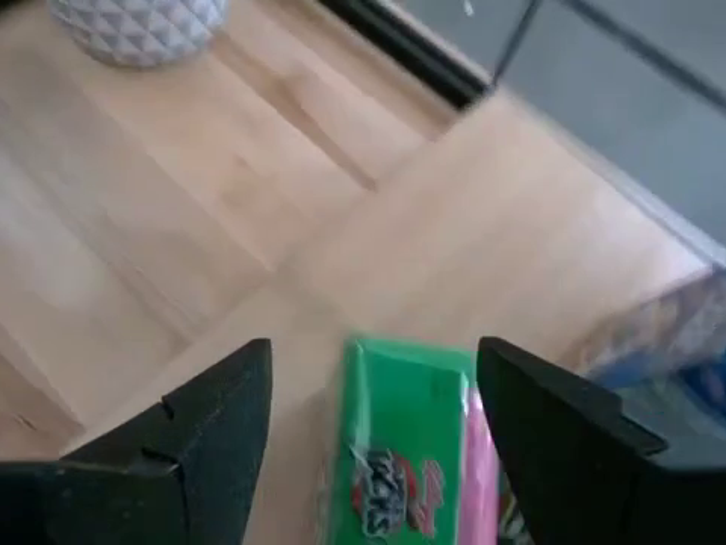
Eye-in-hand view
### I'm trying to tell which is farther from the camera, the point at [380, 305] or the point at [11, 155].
the point at [11, 155]

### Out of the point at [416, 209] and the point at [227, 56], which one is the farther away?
the point at [227, 56]

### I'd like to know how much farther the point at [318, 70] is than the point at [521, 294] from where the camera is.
roughly 0.088 m

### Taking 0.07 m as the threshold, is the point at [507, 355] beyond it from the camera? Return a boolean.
true

